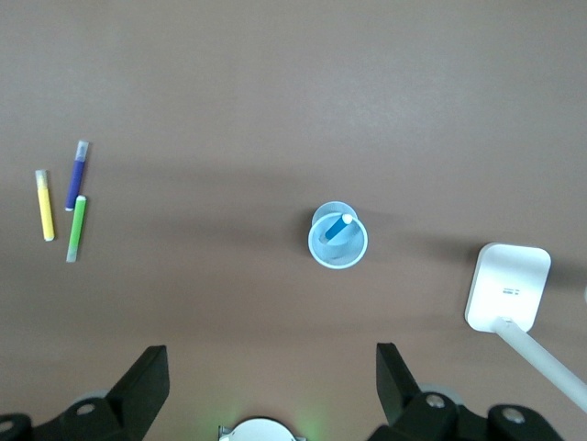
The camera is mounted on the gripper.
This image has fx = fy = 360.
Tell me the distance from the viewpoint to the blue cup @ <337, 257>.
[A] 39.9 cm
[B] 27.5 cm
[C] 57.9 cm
C
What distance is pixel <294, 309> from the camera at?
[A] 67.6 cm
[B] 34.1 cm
A
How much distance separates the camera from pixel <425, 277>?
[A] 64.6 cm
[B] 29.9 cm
A
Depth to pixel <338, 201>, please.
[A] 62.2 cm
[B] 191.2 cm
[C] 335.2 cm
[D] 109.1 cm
A
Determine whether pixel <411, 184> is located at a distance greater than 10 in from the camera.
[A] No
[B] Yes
B
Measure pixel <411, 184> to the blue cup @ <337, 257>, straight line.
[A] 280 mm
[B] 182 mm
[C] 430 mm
B
